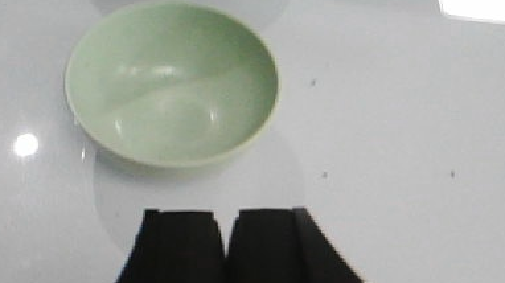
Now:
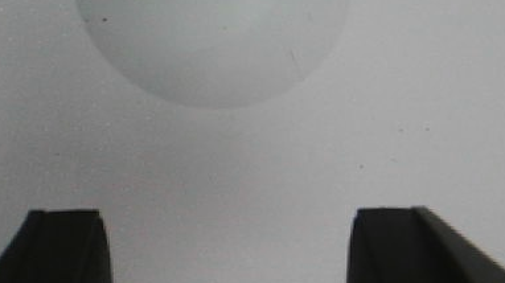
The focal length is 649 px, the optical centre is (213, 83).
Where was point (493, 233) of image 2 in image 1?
out of view
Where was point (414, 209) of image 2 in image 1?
on the gripper
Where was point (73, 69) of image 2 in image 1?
[92, 250]
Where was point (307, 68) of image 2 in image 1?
hidden
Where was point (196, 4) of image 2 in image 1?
[186, 202]
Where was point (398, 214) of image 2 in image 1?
on the gripper
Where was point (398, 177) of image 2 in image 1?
out of view
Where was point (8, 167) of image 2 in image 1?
out of view
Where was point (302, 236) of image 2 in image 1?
out of view
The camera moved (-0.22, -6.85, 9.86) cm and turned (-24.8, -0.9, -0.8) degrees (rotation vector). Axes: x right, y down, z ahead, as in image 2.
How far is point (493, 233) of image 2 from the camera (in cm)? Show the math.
Match in image 1: out of view, so can't triangulate
Estimated depth ≈ 29.9 cm
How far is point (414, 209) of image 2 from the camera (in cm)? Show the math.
Match in image 1: it moves with the camera, so can't triangulate
Estimated depth ≈ 10.7 cm
